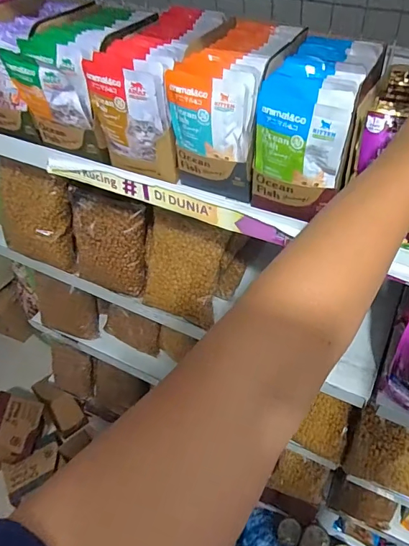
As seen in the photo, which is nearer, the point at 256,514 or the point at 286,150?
the point at 286,150

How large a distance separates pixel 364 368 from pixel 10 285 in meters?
1.665

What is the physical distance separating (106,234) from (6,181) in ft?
0.765

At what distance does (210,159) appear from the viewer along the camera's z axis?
485mm

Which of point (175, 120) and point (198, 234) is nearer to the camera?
point (175, 120)

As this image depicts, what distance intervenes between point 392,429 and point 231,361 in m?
0.642

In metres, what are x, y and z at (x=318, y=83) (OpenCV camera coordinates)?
(0.115, -0.191, 0.403)

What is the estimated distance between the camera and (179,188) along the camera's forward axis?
540mm

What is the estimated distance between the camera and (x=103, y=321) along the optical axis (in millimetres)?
1159

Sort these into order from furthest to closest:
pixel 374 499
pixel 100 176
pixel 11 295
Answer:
1. pixel 11 295
2. pixel 374 499
3. pixel 100 176

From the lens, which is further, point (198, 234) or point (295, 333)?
point (198, 234)

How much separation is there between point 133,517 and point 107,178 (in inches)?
18.58

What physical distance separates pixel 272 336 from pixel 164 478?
0.083 metres

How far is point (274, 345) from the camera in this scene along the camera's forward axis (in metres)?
0.215

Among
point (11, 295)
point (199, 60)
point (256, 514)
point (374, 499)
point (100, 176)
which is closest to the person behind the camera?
point (199, 60)

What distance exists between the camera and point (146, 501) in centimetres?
18.4

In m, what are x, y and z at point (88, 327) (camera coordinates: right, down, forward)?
(-0.302, 0.143, 1.147)

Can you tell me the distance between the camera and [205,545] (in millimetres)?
193

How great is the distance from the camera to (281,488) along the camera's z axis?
1.064 metres

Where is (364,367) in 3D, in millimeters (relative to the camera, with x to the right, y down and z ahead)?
(271, 158, 677)

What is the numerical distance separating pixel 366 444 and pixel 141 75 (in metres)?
0.718

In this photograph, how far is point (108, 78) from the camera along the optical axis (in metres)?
0.462

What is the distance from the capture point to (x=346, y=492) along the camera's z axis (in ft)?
3.360
